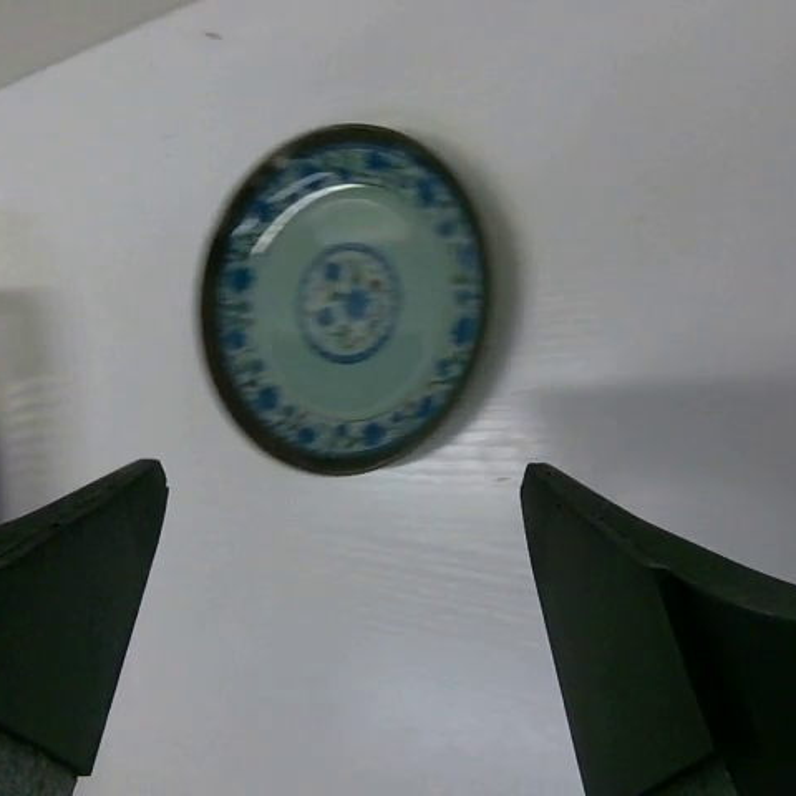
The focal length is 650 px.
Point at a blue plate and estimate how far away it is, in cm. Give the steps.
Position in the image: (345, 291)
Opposite edges: (302, 468), (386, 130)
Apparent size = √((386 − 302)² + (468 − 130)²) = 348 px
Physical size ≈ 15.1 cm
Distance = focal length × physical size ÷ apparent size = 650 × 15.1 ÷ 348 = 28.2 cm
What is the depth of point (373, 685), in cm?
29.0
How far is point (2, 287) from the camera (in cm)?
43.2
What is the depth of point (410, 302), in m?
0.276
